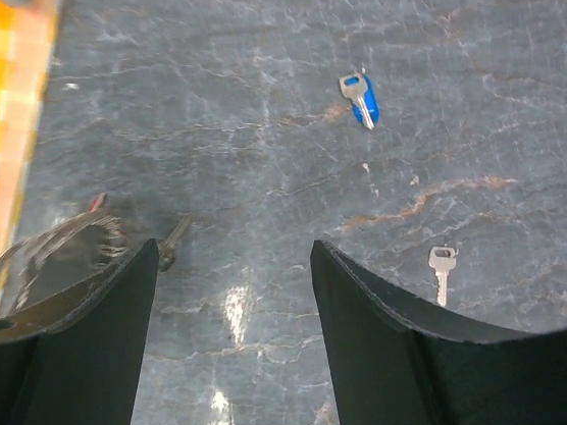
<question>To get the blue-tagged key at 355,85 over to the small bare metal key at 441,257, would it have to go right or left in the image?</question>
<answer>Right.</answer>
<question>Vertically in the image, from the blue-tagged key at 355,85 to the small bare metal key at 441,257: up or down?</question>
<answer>Down.</answer>
